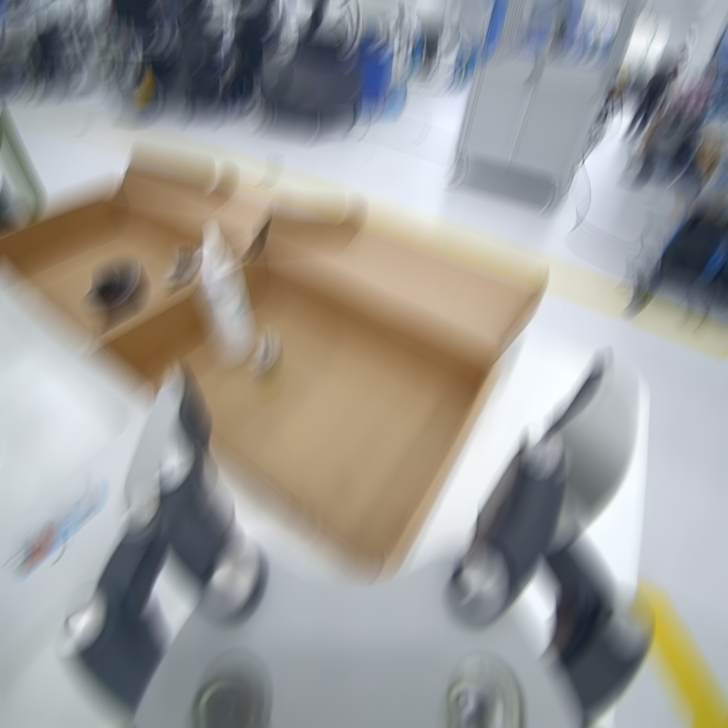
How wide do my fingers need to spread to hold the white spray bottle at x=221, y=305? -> 4.1 centimeters
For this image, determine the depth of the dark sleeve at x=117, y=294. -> I'd estimate 34.6 centimeters.
